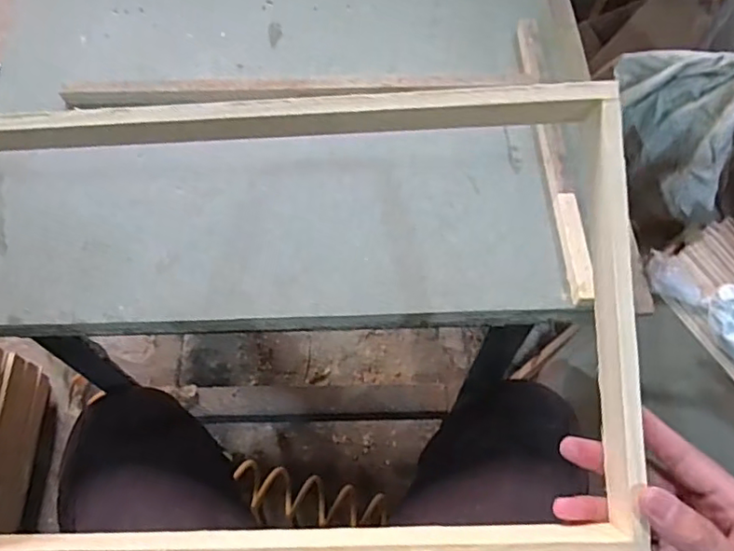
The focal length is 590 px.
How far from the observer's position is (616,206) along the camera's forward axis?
12.14 inches

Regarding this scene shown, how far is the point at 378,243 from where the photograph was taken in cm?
53.5

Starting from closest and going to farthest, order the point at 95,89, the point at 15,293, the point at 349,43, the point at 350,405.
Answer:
the point at 15,293 < the point at 95,89 < the point at 349,43 < the point at 350,405

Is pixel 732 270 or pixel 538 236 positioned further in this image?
pixel 732 270

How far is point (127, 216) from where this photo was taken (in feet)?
1.788

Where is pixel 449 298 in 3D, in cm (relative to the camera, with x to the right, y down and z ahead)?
(7.2, 2.2, 51.2)

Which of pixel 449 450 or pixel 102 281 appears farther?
pixel 449 450

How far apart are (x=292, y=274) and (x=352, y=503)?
0.463 meters

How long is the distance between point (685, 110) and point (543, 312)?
1.152 feet

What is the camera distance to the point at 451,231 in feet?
1.767

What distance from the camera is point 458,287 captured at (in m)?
0.514

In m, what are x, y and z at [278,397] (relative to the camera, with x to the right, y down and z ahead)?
(-0.133, 0.184, 0.864)

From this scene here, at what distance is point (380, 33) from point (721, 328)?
476mm

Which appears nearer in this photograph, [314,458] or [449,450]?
[449,450]

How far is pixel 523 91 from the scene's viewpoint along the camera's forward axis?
0.317 metres

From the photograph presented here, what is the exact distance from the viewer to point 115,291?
513 mm

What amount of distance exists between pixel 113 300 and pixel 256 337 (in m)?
0.498

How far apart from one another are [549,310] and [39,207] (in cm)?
47.2

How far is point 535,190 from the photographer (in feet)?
1.836

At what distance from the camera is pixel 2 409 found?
790 mm

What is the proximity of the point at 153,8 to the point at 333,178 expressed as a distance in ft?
1.028

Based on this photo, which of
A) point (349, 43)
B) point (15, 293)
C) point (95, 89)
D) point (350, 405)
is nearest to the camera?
point (15, 293)

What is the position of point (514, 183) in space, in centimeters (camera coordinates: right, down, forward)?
(14.0, -8.6, 56.5)
